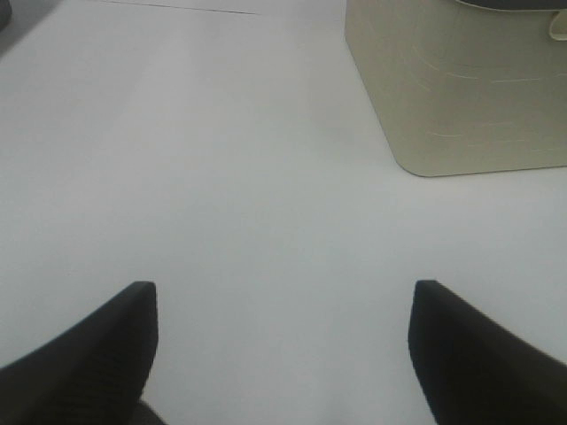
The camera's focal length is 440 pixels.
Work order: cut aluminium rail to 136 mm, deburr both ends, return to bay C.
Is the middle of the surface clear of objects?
Yes, the middle of the surface is empty.
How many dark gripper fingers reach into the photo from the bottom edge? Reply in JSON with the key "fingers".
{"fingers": 2}
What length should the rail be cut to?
136 mm
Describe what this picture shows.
A mostly bare, pale grey surface with a beige-green object with a rounded corner at the top right, and two dark gripper fingers at the bottom.
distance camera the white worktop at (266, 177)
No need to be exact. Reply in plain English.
That's 46 cm.
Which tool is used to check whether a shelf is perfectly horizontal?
A spirit level
